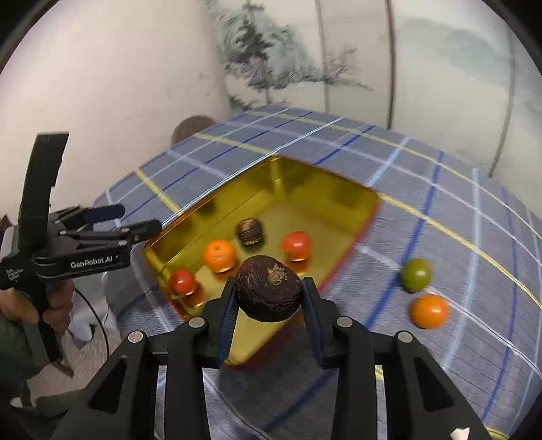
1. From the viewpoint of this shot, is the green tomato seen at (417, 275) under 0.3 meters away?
yep
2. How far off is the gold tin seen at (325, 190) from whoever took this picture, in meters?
approximately 0.278 meters
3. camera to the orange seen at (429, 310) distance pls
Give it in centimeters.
approximately 13.7 centimeters
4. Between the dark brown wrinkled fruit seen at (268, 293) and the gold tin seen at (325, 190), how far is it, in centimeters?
approximately 21.3 centimeters
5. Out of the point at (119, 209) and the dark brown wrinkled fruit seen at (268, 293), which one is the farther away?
the point at (119, 209)
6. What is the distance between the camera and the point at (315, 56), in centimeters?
approximately 84.4 centimeters
